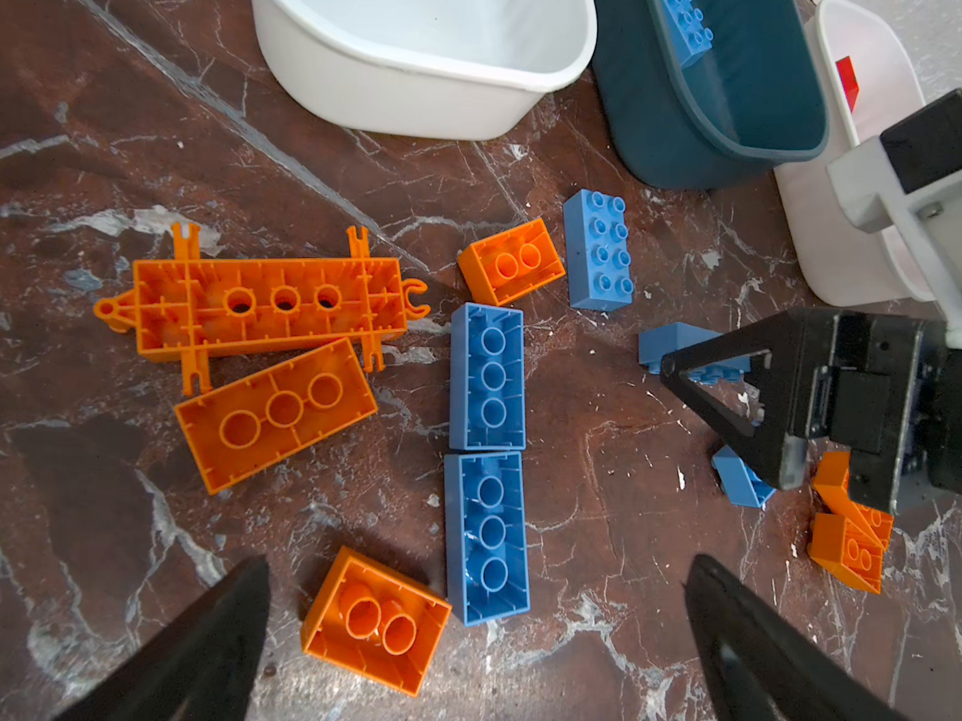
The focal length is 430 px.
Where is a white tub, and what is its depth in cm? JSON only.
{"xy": [455, 21], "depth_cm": 25.5}
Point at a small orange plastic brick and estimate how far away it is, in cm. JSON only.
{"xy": [375, 619], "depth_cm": 16.1}
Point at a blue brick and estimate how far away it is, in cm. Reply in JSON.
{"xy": [485, 488], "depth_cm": 19.8}
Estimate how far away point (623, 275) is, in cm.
25.5
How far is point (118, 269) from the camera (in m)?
0.165
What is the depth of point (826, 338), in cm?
15.5
